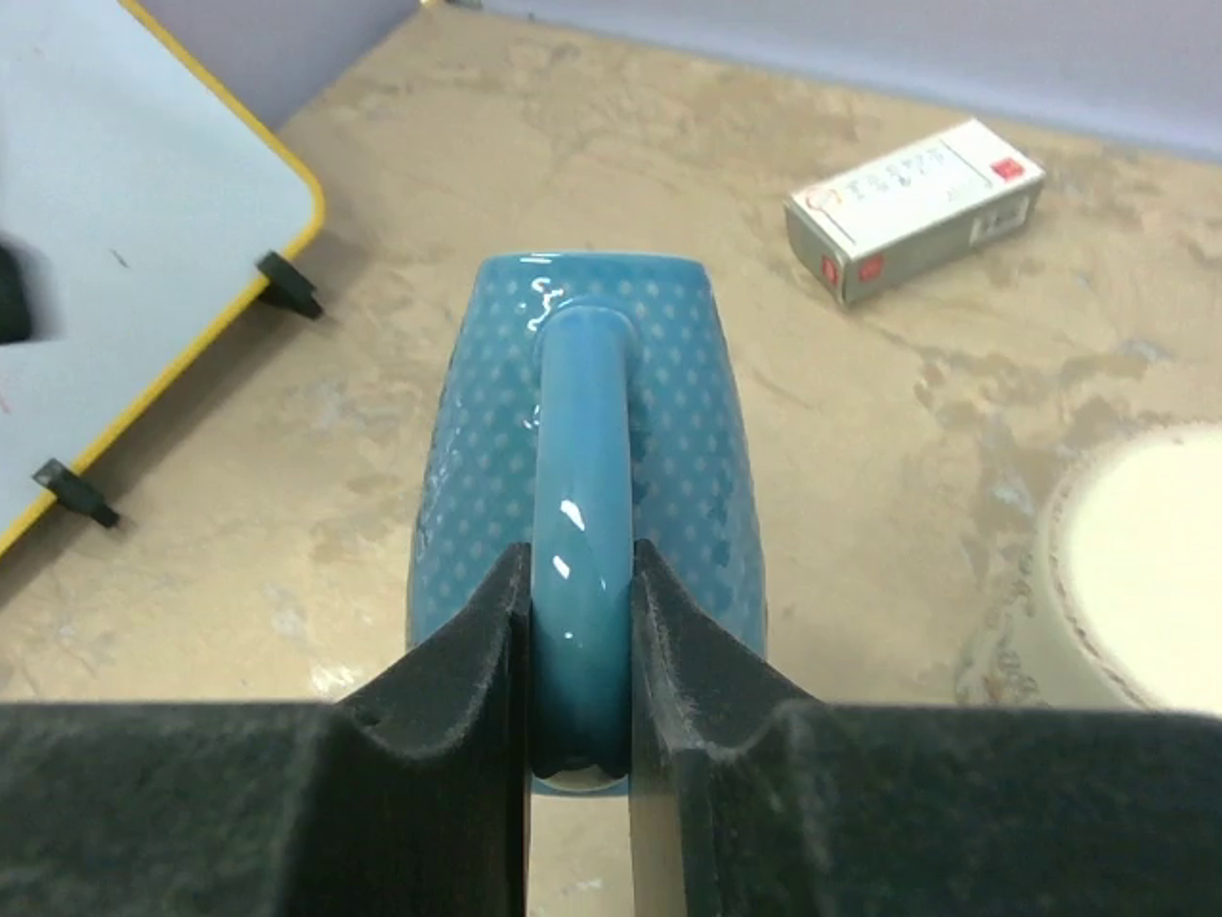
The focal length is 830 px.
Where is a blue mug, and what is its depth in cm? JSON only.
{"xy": [589, 453], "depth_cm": 12.8}
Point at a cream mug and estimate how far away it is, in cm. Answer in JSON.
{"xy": [1196, 600], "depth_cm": 20.3}
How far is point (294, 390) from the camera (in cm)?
44.4
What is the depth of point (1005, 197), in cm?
39.9
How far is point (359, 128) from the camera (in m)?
0.572
